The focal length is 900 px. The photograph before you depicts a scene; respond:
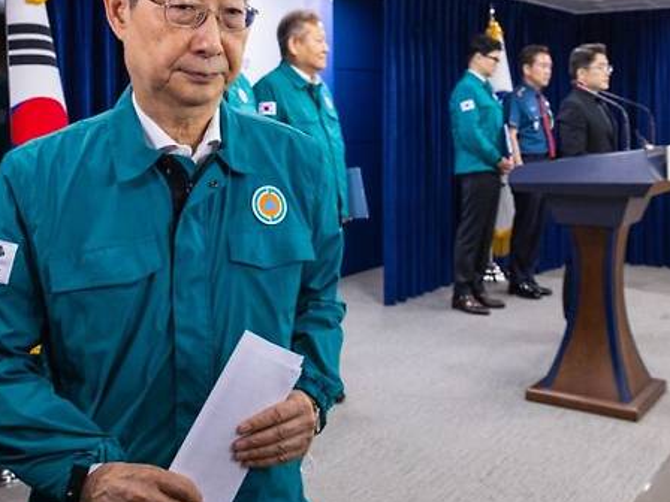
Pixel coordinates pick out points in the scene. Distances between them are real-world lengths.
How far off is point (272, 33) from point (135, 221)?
4.39 metres

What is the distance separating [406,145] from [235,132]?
4721 mm

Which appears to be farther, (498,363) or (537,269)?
(537,269)

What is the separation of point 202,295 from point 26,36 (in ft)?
5.96

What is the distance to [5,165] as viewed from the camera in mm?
1037

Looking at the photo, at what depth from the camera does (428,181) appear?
238 inches

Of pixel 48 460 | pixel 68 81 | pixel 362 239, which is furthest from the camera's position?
pixel 362 239

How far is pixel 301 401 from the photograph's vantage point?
3.52 feet

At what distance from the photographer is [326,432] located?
3276 mm

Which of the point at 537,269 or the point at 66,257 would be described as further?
the point at 537,269

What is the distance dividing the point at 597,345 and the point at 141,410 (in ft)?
9.04

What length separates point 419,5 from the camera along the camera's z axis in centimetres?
578

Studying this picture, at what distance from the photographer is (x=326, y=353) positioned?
117 cm

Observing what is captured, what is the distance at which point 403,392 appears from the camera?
3793 mm

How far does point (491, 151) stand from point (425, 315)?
1.01 m

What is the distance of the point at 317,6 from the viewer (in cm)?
572

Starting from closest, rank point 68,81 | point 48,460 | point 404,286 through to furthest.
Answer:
point 48,460
point 68,81
point 404,286

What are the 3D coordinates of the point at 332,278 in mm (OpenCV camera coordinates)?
(-3, 37, 1208)

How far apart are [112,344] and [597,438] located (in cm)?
258

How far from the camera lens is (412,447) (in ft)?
10.4

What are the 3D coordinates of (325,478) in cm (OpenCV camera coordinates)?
(-3, 72, 288)

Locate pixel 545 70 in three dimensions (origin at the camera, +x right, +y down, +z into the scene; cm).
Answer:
(127, -109, 542)
